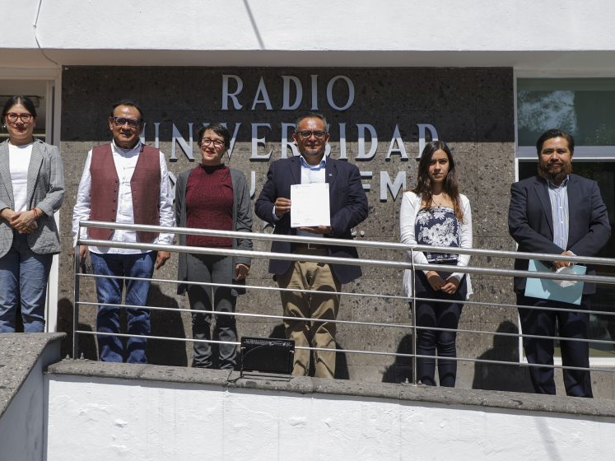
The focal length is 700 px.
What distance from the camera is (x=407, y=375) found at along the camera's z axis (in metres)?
6.32

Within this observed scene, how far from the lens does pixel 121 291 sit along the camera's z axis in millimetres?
5017

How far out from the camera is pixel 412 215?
4932mm

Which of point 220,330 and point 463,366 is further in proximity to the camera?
point 463,366

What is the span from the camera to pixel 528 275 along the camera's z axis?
4325 mm

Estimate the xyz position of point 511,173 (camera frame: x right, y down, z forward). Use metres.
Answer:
(1.88, -0.53, 6.51)

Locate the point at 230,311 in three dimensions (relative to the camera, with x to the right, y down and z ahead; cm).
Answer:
(-56, 59, 511)

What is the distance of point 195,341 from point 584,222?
275 cm

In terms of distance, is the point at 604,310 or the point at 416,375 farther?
the point at 604,310

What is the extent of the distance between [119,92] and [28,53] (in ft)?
2.79

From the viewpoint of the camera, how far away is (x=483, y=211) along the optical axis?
21.2 feet

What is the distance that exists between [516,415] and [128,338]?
8.40ft

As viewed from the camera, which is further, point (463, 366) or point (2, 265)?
point (463, 366)

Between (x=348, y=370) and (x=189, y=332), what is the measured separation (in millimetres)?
1478

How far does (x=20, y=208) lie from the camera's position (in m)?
4.81

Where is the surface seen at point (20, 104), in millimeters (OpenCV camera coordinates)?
(-2030, -887, 4900)

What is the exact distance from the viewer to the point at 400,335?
632 cm

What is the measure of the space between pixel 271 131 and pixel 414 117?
1.33 meters

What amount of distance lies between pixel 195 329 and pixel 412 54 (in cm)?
313

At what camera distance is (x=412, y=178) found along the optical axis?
646cm

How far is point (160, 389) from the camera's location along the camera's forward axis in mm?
4083
